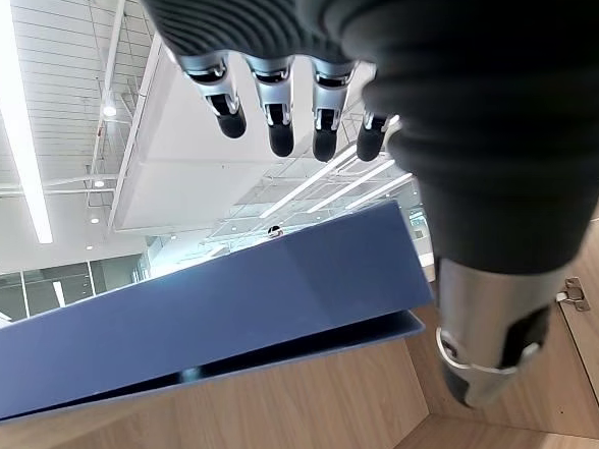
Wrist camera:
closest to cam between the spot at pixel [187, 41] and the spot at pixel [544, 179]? spot at pixel [544, 179]
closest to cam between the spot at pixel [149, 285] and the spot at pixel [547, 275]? spot at pixel [547, 275]
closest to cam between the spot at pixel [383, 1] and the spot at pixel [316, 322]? spot at pixel [383, 1]
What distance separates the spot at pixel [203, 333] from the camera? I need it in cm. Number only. 11.0
